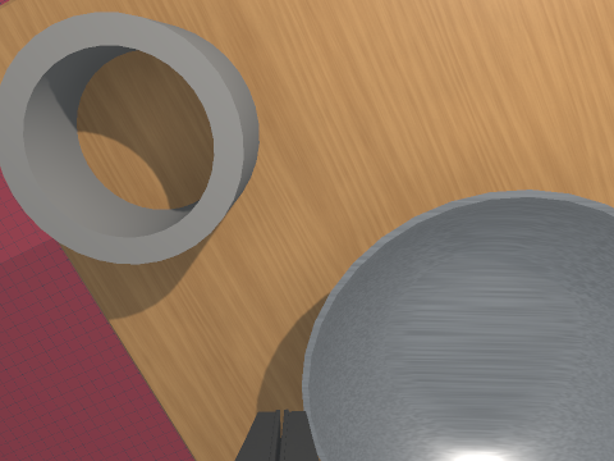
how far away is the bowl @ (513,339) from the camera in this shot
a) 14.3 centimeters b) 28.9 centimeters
b
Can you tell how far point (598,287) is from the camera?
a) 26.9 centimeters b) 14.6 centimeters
a
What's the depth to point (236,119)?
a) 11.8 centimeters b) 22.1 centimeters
b
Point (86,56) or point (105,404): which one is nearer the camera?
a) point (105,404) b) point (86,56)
b
